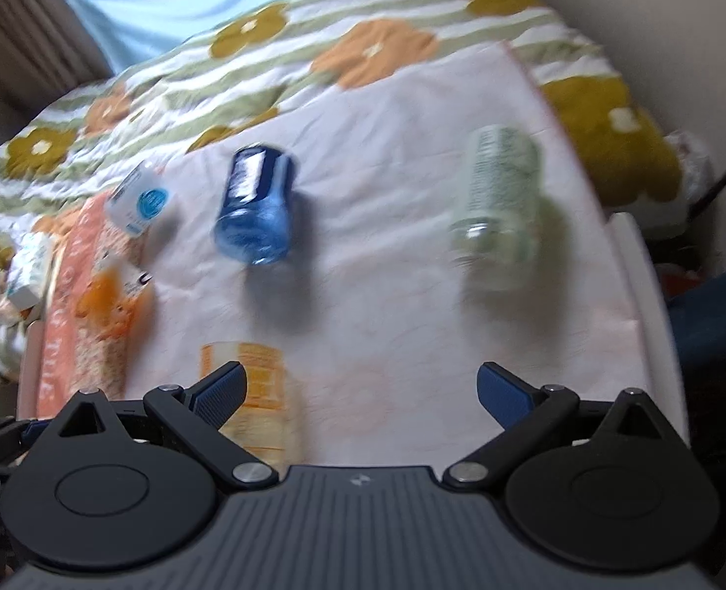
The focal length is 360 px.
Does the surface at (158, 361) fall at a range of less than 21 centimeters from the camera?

Nope.

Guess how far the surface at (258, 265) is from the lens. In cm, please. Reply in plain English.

The surface at (258, 265) sits 30.7 centimeters from the camera.

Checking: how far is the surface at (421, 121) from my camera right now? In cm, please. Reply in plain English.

The surface at (421, 121) appears at a camera distance of 32.2 centimeters.

